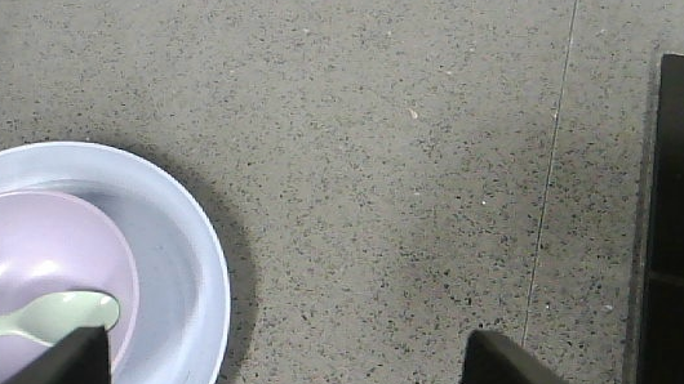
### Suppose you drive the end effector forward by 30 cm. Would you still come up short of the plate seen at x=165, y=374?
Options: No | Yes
No

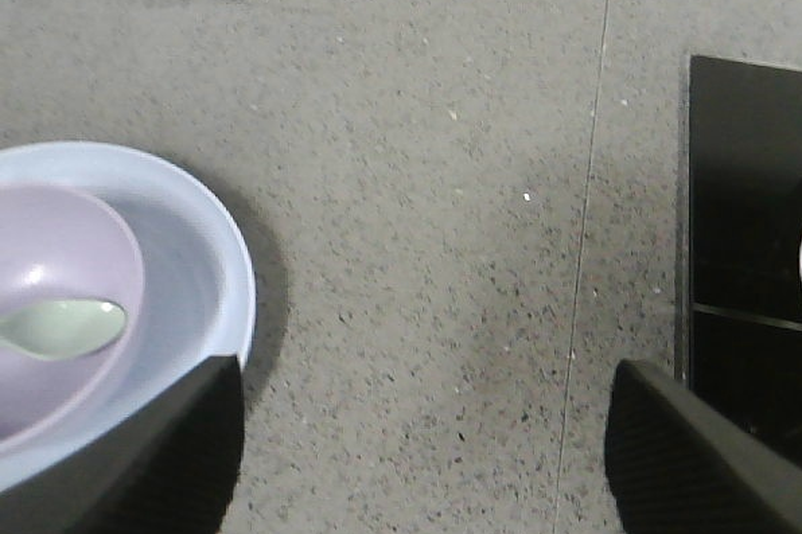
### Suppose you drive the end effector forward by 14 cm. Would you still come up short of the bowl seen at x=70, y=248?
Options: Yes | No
Yes

